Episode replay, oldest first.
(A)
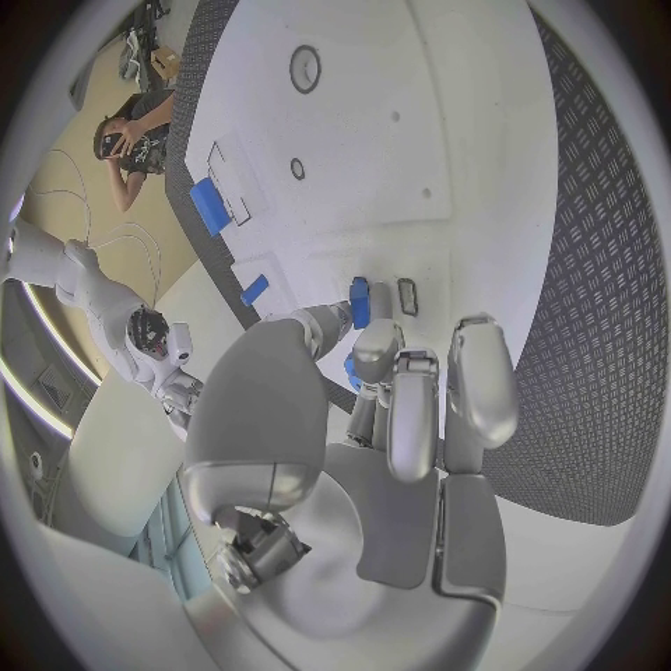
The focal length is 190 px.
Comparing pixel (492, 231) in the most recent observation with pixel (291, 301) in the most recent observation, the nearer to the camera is pixel (492, 231) in the most recent observation.
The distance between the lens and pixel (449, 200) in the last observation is 7 cm.
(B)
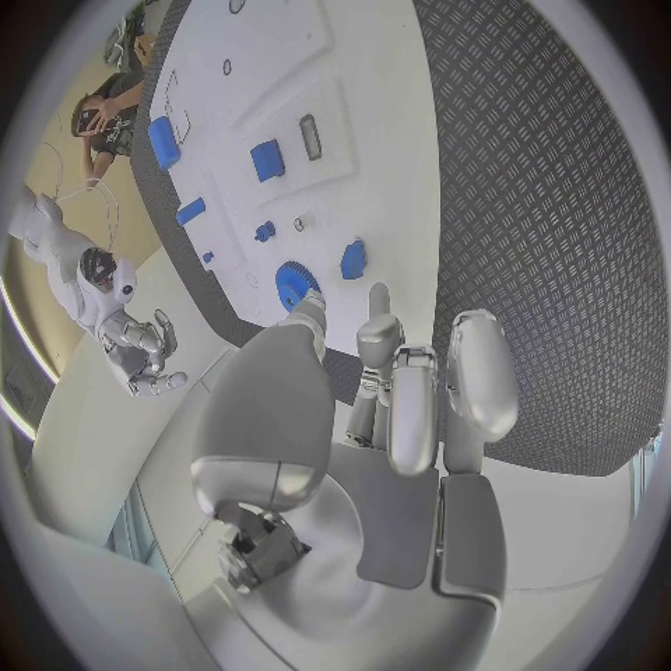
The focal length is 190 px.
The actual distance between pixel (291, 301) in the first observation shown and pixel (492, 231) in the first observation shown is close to 21 cm.
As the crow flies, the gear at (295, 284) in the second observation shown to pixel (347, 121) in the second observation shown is 13 cm.
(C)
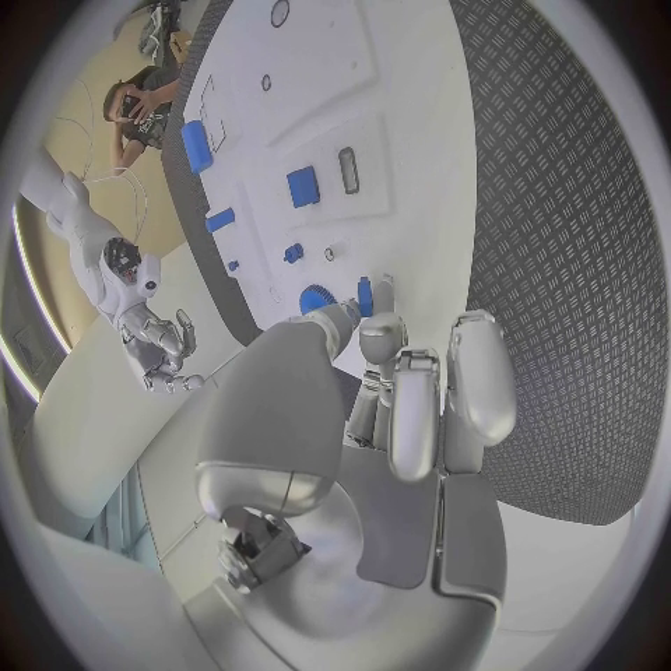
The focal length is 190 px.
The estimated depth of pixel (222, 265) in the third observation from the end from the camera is 36 cm.
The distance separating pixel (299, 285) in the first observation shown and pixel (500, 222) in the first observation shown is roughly 19 cm.
